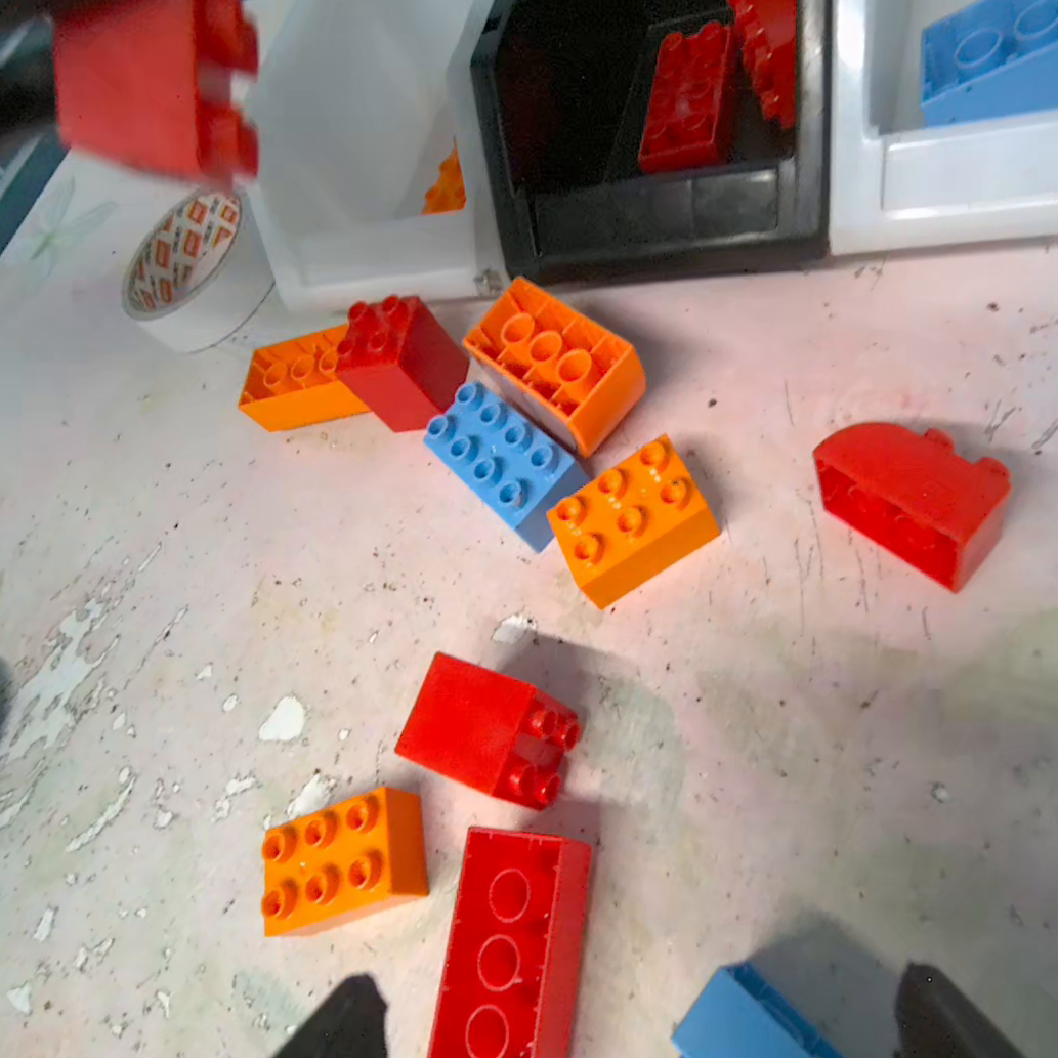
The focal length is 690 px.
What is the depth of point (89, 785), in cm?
29.7
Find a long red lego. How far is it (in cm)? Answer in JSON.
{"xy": [499, 1050], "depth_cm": 18.0}
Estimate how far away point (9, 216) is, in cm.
57.7
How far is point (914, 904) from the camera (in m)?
0.177
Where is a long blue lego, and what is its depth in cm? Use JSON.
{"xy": [484, 439], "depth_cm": 26.0}
